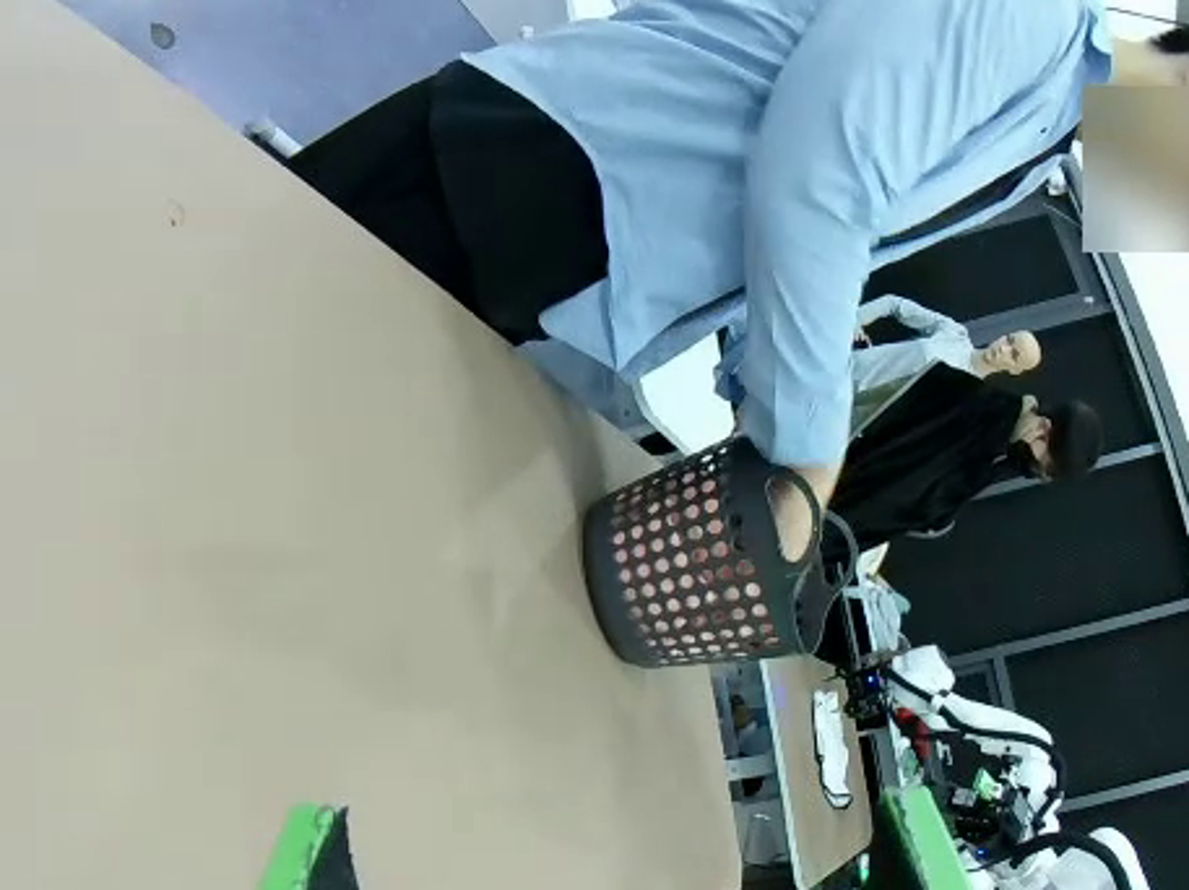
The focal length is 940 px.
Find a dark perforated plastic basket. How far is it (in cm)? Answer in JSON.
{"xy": [690, 581], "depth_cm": 90.7}
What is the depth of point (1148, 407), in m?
4.682
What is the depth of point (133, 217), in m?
0.468
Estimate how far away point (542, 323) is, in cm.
92.6
